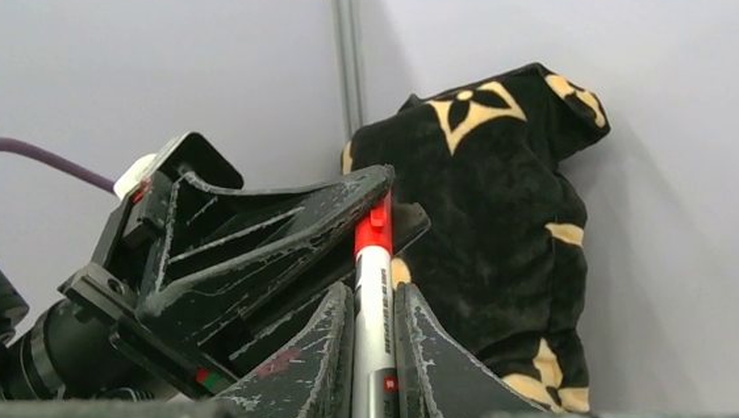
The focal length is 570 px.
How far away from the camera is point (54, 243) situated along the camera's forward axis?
67.4cm

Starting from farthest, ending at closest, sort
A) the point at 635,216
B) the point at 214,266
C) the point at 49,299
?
the point at 635,216
the point at 49,299
the point at 214,266

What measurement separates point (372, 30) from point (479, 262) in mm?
503

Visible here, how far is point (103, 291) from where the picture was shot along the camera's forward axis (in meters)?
0.18

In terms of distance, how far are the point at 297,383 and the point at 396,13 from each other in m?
0.93

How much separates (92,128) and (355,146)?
1.158ft

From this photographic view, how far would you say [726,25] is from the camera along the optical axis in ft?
2.03

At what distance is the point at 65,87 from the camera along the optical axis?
67.8cm

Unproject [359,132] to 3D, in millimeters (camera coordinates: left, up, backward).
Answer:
(14, 116, -863)

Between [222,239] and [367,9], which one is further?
[367,9]

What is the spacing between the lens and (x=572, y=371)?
2.140 feet

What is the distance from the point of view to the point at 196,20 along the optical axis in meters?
0.80

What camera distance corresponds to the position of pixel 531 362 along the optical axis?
643 millimetres

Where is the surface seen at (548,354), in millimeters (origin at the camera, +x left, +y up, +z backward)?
(-210, -170, -653)

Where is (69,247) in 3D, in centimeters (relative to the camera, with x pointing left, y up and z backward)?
(35.6, -4.6, -68.7)

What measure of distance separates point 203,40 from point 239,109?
0.354 feet

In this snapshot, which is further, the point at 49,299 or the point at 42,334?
the point at 49,299

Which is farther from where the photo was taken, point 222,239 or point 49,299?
point 49,299

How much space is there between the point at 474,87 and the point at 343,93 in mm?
327

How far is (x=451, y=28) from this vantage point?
34.42 inches

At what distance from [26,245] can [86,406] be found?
28.39 inches

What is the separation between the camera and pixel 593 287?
2.566 feet

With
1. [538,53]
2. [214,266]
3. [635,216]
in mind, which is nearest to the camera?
[214,266]
